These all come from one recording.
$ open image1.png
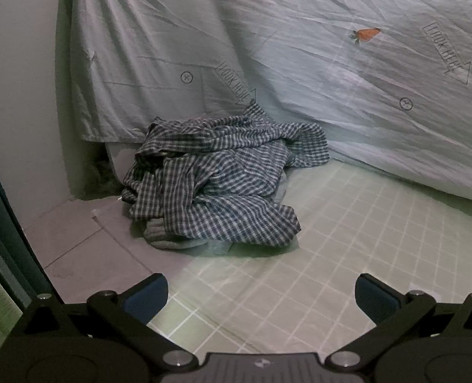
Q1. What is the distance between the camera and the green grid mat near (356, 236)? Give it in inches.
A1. About 17.6 inches

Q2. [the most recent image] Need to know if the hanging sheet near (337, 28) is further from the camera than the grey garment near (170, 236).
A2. Yes

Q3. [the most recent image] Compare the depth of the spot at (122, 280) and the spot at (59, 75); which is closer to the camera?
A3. The spot at (122, 280)

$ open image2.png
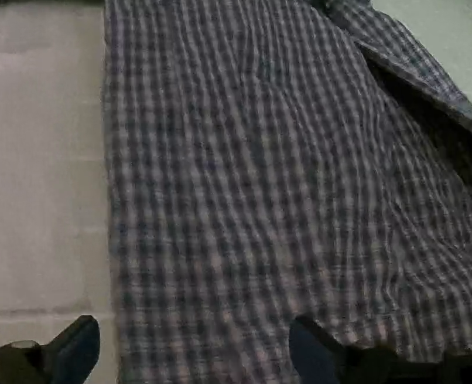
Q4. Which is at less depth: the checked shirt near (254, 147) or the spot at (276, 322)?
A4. The spot at (276, 322)

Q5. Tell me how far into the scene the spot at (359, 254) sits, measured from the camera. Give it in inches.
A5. About 9.0 inches

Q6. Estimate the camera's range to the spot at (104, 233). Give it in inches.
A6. About 8.7 inches

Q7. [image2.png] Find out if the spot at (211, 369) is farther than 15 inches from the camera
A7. No

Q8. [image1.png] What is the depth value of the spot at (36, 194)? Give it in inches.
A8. About 19.4 inches

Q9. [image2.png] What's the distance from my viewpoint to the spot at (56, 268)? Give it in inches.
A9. About 8.0 inches

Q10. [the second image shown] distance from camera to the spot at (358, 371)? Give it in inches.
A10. About 3.4 inches

